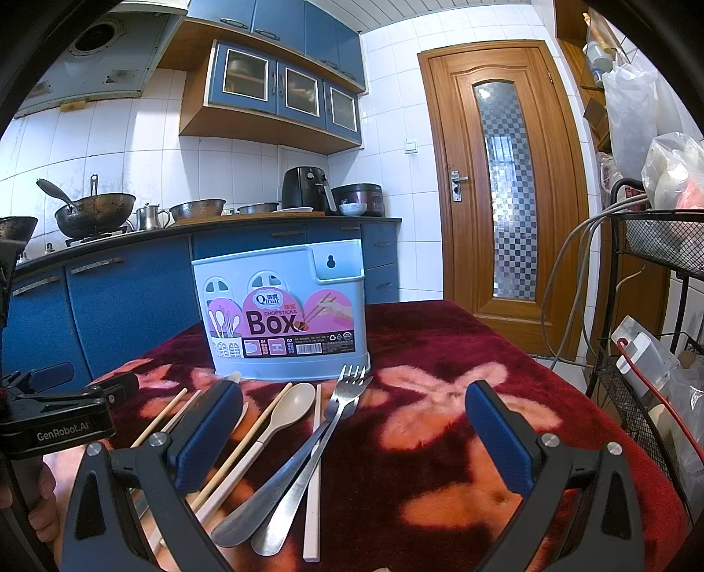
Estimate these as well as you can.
1. Estimate the camera's range to the point at (349, 315).
About 273 mm.
2. ok so the point at (553, 317) and the point at (347, 153), which one is further away from the camera in this shot
The point at (347, 153) is the more distant one.
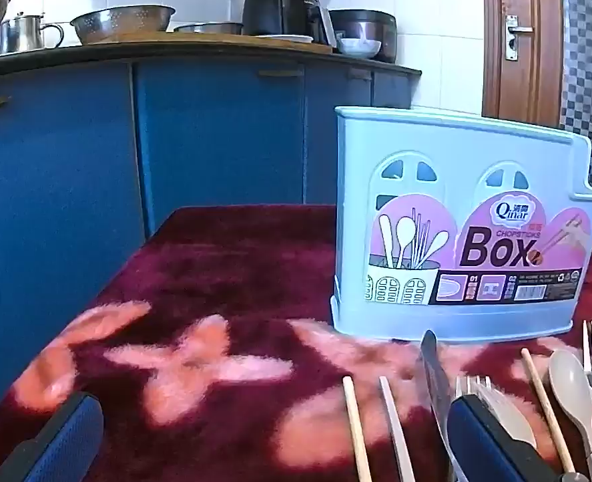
3. Estimate the camera's range to the point at (241, 96).
About 775 mm.
4. ok so the point at (139, 422) and the point at (193, 190), which one is further away from the camera in this shot
The point at (193, 190) is the more distant one.
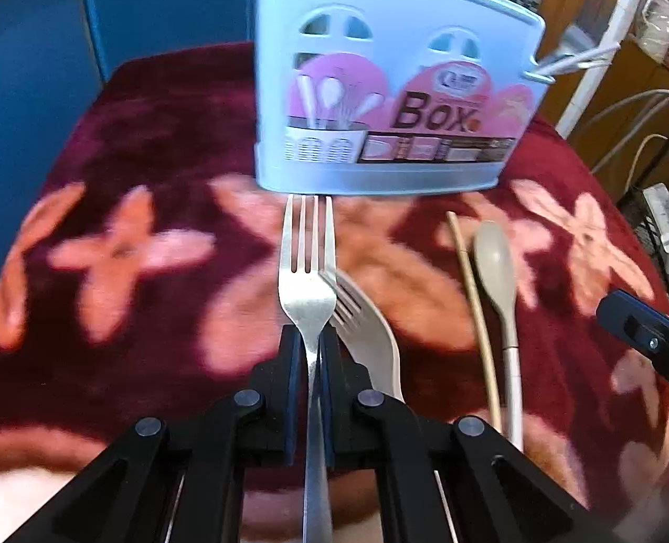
5. Estimate the camera's range to the point at (520, 238).
About 202 mm.
6. ok so the point at (333, 44) and the point at (205, 432), which one is further away from the camera in this shot
The point at (333, 44) is the more distant one.
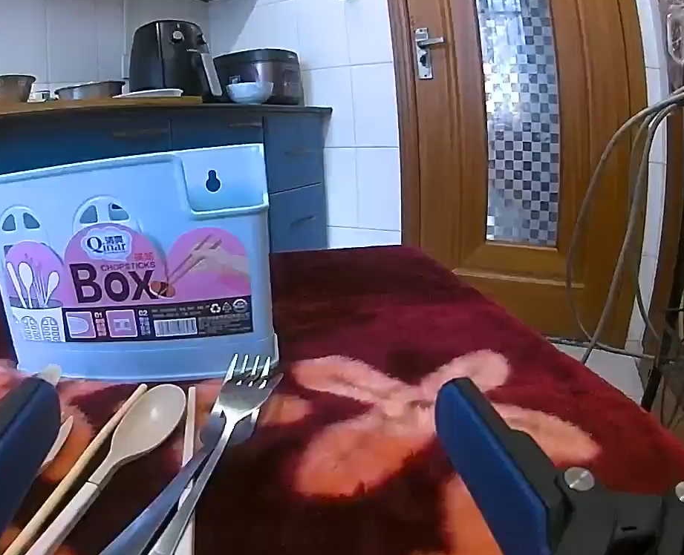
7. Estimate the camera's range to the point at (232, 27).
About 1652 mm.
8. ok so the point at (417, 49) and the point at (113, 208), which one is further away from the camera in this shot
The point at (417, 49) is the more distant one.
